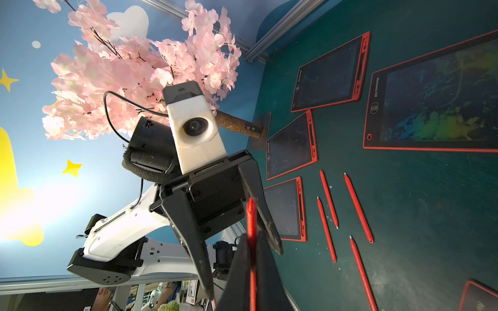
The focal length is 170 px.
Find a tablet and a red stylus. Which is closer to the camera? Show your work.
Tablet: pixel (433, 106), depth ≈ 25.6 cm
Red stylus: pixel (346, 177), depth ≈ 34.8 cm
Depths: 25.6 < 34.8
Closer: tablet
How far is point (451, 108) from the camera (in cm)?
23.8
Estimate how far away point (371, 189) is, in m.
0.307
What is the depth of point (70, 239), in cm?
61.2
